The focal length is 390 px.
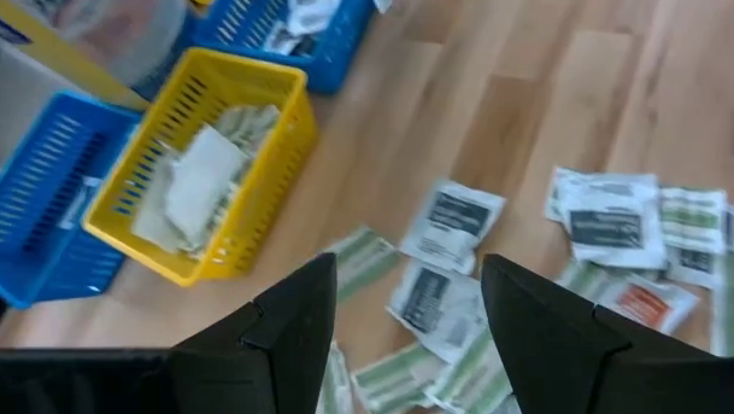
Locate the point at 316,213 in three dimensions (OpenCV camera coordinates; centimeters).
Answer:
(-3.6, 0.4, 28.2)

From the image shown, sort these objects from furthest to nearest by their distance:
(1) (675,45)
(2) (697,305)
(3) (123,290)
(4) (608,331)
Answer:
(3) (123,290), (1) (675,45), (2) (697,305), (4) (608,331)

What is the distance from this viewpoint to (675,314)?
19.2cm

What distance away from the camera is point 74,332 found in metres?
0.31

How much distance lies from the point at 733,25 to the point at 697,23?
1.8cm

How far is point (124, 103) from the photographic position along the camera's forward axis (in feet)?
0.98

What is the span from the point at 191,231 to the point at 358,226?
115 millimetres

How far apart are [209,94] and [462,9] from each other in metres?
0.21

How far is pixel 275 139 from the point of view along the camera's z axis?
0.25 m

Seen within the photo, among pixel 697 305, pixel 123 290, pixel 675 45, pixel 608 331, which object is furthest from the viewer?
pixel 123 290

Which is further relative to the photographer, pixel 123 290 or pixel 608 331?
pixel 123 290

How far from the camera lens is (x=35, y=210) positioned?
339 millimetres

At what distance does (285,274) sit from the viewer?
0.27 m

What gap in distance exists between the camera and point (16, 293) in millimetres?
269

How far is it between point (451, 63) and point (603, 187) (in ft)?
0.46

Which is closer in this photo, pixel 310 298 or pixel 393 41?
pixel 310 298

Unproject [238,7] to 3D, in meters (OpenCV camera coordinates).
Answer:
(-0.105, -0.162, 0.319)

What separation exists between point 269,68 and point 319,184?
86 mm

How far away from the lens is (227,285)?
0.931 feet

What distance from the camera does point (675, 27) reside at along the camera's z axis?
0.812 ft

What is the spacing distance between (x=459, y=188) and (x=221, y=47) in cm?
20.0

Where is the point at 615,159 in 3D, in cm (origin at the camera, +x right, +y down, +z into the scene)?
(15.0, -2.8, 23.1)

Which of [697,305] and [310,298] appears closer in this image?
[310,298]
